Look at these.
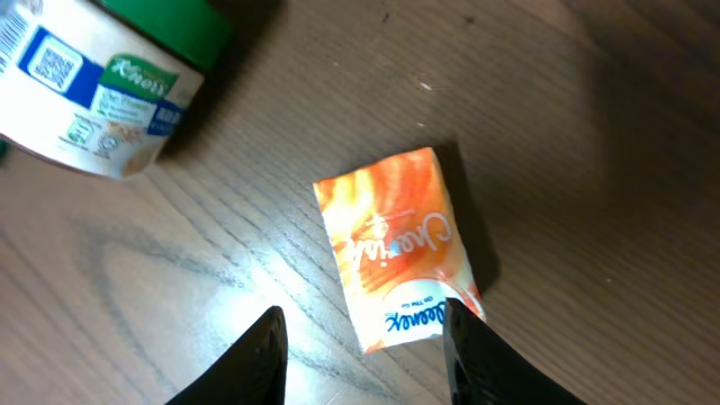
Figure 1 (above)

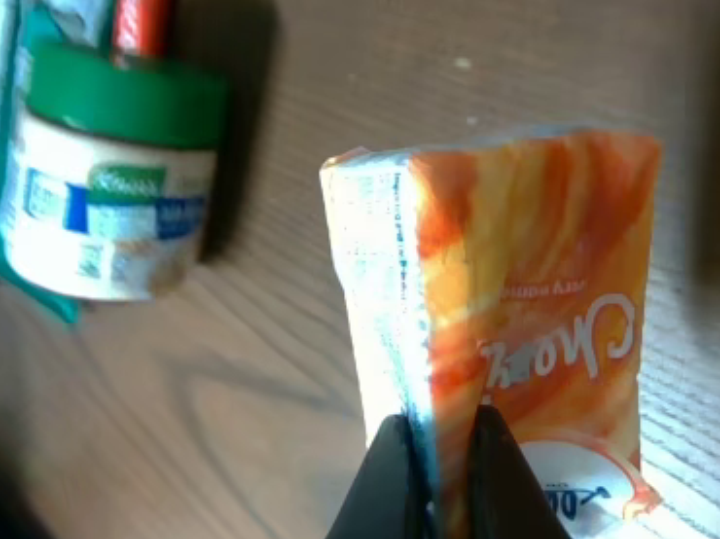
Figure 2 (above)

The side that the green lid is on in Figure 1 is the left.
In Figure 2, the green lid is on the left.
